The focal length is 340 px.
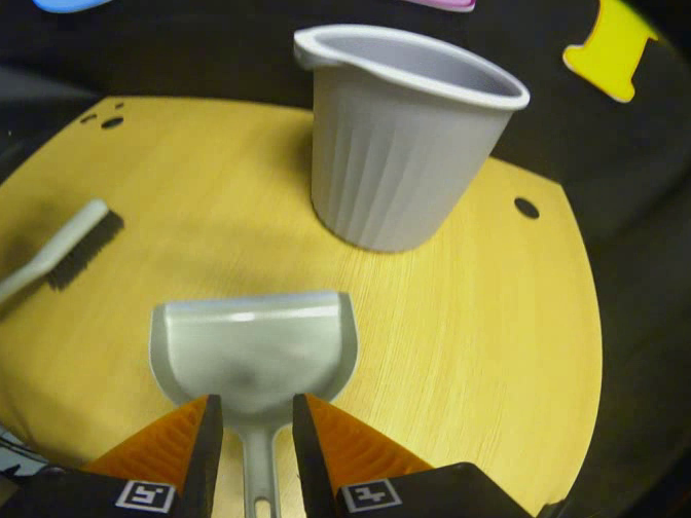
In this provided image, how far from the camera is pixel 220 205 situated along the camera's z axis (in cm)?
40.1

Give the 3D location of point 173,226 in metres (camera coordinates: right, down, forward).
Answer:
(-0.213, -0.047, 0.369)

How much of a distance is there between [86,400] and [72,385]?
0.085 feet

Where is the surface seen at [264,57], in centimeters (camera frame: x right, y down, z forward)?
(-10.7, -38.1, 43.9)

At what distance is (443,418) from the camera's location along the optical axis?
0.299 m

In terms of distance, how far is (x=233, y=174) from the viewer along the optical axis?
435 mm

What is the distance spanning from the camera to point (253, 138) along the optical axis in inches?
19.09

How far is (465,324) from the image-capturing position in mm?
364

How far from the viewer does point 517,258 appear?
17.32 inches

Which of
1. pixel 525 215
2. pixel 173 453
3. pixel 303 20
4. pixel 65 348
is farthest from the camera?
pixel 525 215

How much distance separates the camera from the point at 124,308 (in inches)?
11.71

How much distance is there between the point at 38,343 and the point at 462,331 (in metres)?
0.495

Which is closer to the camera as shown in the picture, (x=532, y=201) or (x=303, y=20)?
(x=303, y=20)

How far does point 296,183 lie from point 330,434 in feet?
1.278

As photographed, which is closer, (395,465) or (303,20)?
(395,465)

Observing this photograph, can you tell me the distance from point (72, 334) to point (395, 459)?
36.2cm

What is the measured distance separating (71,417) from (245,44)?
0.639 m

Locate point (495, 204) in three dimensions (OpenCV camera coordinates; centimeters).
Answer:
(25.1, -9.8, 49.7)

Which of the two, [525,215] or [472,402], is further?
[525,215]

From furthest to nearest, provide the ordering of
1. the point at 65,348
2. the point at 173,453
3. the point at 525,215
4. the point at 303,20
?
the point at 525,215, the point at 303,20, the point at 65,348, the point at 173,453

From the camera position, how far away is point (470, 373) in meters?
0.331

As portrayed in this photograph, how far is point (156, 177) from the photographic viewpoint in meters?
0.408

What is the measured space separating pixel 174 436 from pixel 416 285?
0.326 metres
